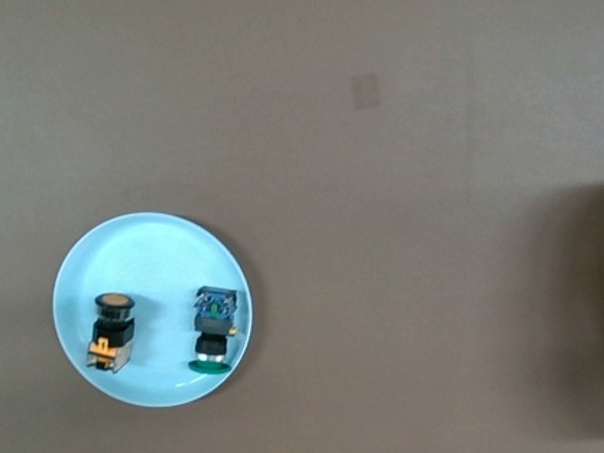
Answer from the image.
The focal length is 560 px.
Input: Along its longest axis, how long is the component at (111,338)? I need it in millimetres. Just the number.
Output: 72
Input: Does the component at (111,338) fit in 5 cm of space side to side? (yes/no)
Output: Yes
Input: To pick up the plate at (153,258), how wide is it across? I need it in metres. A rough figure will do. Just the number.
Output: 0.18
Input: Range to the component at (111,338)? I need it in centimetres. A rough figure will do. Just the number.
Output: 50
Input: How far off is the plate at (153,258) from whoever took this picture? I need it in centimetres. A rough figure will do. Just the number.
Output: 53
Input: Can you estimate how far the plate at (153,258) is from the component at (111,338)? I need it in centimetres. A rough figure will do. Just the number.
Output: 8
